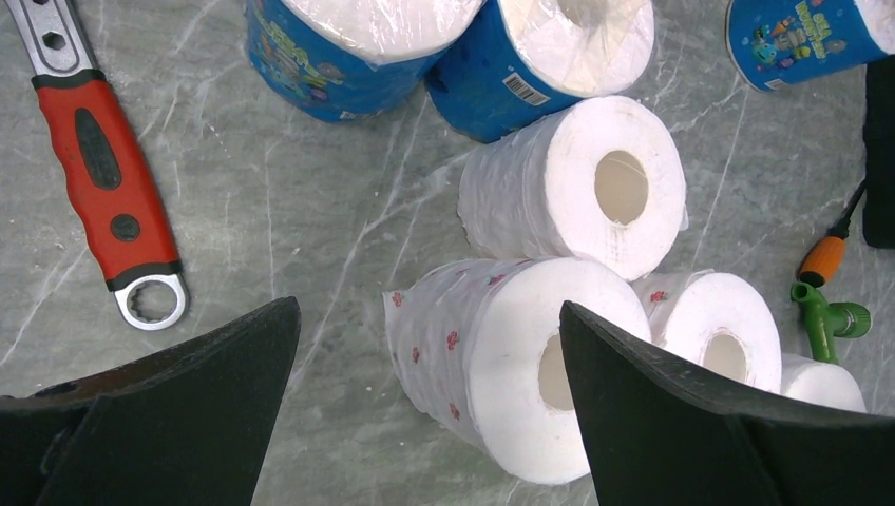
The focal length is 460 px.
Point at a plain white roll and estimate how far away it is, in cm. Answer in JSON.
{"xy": [573, 189], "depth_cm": 23.5}
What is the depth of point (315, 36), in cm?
19.1
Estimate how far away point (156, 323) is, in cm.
23.8
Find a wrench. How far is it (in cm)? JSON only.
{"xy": [113, 192], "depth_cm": 22.6}
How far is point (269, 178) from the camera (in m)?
0.271
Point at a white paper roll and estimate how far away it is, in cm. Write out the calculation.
Pixel: (474, 320)
Endpoints: (462, 437), (541, 259)
Size in pixels = √((541 - 462)² + (437 - 259)²) = 195 px
Actual size ≈ 9.3 cm
Distance from the camera = focal length · actual size / size in pixels = 460 · 9.3 / 195 = 21.9 cm
